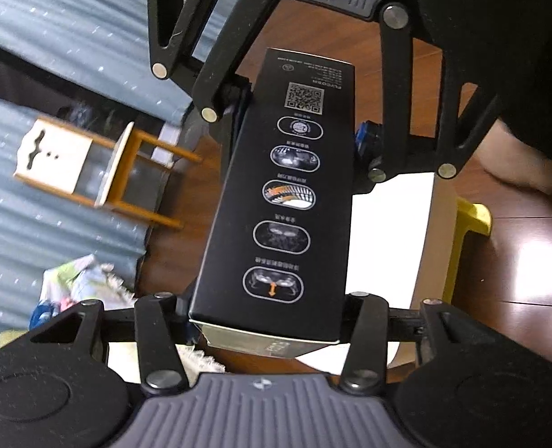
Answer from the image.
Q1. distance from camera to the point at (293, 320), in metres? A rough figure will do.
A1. Around 0.09 metres

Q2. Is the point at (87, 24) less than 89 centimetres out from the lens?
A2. No

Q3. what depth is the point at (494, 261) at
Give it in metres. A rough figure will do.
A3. Around 0.47 metres

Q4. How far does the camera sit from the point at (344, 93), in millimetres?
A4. Around 133 millimetres

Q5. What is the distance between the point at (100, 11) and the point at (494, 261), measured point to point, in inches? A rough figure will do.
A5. Around 87 inches

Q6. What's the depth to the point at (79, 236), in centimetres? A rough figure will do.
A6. Around 166 centimetres

